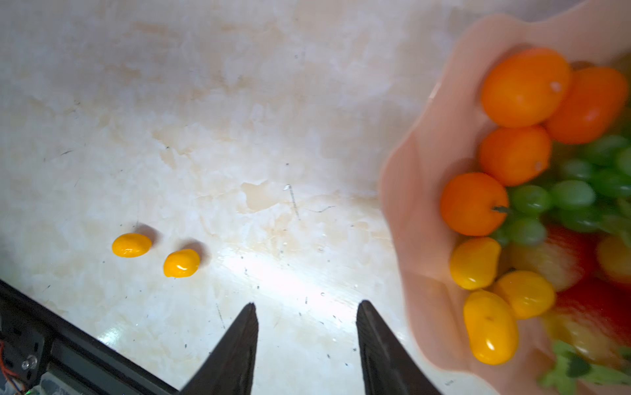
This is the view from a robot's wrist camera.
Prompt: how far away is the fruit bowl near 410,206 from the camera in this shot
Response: 164mm

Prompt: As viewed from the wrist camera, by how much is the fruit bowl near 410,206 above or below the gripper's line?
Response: 5mm up

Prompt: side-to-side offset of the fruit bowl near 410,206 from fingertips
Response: 75mm right

